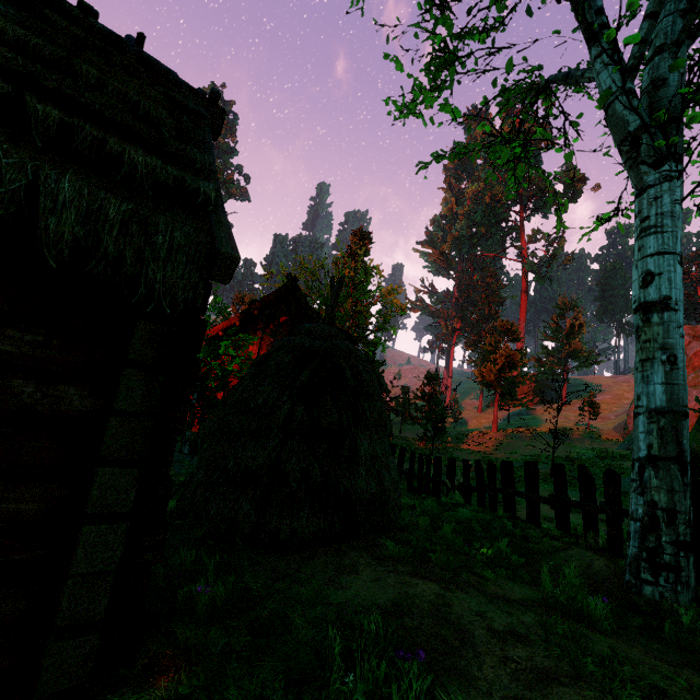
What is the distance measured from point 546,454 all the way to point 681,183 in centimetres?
2415

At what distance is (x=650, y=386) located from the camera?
4.62 meters

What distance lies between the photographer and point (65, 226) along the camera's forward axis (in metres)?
2.35

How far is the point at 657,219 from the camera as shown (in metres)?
4.91

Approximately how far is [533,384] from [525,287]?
57.2 ft

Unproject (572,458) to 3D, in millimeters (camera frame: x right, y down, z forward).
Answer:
(13762, 6729, 21641)

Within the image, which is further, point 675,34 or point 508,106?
point 508,106

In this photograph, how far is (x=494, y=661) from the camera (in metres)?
2.46

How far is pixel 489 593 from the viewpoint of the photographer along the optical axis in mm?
3432

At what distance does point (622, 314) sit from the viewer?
6812 centimetres

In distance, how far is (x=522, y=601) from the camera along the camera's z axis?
341 cm

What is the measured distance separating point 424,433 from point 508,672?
61.7ft

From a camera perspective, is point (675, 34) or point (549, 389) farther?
point (549, 389)

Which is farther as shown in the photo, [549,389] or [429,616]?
[549,389]

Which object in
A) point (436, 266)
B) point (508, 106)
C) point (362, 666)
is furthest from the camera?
point (436, 266)

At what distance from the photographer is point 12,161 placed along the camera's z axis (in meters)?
2.21

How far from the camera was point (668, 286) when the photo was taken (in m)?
4.67

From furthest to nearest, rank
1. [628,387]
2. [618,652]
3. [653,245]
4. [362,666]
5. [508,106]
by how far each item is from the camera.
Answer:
[628,387], [508,106], [653,245], [618,652], [362,666]

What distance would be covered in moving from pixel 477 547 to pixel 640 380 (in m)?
3.40

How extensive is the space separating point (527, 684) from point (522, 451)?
27796 millimetres

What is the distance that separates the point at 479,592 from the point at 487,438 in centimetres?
3226

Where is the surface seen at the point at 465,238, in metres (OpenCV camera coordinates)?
(22.36, -21.51, 67.81)

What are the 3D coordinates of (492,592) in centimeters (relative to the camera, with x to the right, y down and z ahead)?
(142, 240, 347)
